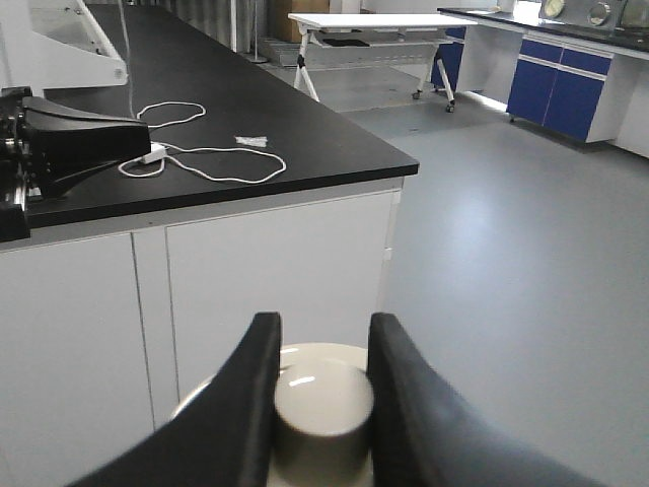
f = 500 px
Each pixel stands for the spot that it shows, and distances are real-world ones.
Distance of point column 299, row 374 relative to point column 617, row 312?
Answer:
Point column 617, row 312 and point column 299, row 374 are 2.15 m apart.
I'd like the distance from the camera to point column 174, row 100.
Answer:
From the viewpoint of this photo, point column 174, row 100 is 1.35 m away.
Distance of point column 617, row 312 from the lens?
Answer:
The range from the camera to point column 617, row 312 is 1.91 m.
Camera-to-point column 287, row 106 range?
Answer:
From the look of it, point column 287, row 106 is 1.39 m from the camera.
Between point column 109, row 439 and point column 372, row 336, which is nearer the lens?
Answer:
Comparing point column 372, row 336 with point column 109, row 439, the nearer to the camera is point column 372, row 336.
